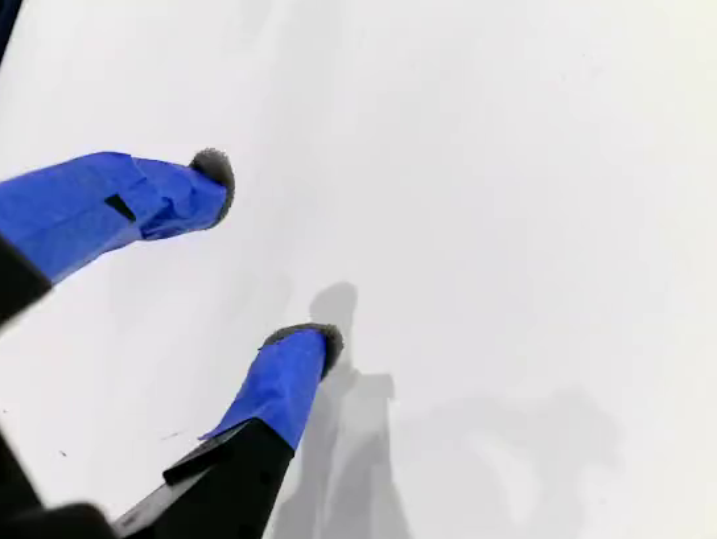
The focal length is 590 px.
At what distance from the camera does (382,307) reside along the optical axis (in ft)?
0.53

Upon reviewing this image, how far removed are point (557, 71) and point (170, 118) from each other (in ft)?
0.55

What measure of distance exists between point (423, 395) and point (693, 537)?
0.204ft

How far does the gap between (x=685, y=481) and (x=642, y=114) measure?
7.6cm

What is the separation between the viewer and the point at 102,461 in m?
0.22

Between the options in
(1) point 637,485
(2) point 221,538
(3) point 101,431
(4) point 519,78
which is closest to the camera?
(2) point 221,538

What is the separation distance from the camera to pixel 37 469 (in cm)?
24.2

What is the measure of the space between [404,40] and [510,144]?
0.06m

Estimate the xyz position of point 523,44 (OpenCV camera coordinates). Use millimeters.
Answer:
(43, -58, 155)

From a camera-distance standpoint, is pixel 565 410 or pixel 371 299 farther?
pixel 371 299

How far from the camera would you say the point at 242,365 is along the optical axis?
188mm

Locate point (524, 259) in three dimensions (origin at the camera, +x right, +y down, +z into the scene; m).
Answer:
(0.039, -0.002, 0.140)

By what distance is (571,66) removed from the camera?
0.14 metres

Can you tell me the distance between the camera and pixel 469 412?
0.14 m

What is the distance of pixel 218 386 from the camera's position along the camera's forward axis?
0.19m

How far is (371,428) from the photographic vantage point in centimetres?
15.4

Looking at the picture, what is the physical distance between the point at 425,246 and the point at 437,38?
63 millimetres

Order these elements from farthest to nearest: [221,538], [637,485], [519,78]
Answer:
1. [519,78]
2. [637,485]
3. [221,538]

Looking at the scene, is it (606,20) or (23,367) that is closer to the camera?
(606,20)

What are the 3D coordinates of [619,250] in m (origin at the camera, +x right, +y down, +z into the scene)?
(0.056, -0.004, 0.127)

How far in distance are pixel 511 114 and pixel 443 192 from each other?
0.03 meters

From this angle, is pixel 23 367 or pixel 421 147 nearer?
pixel 421 147

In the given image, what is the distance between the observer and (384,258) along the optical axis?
16.5 cm
